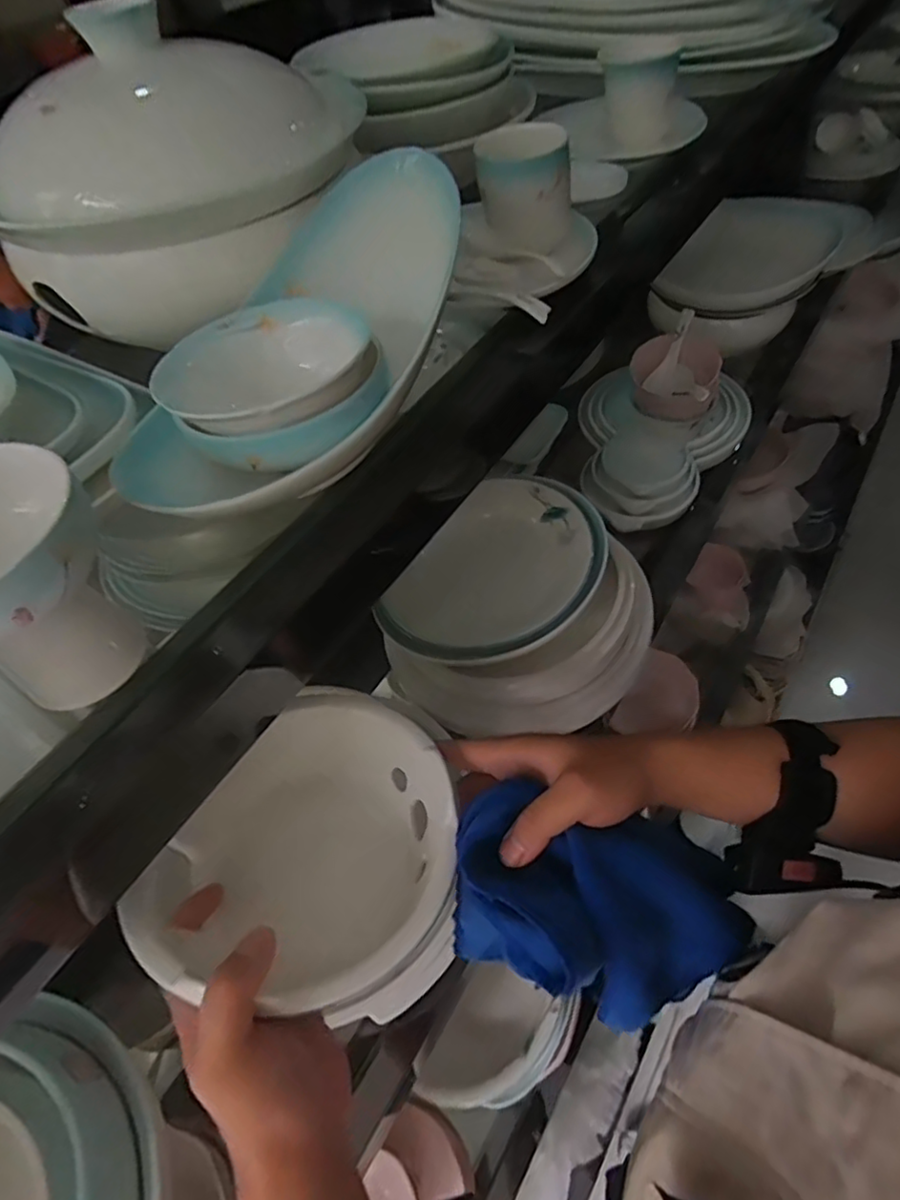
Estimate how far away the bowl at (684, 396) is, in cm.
80.9
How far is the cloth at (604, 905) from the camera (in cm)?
39.5
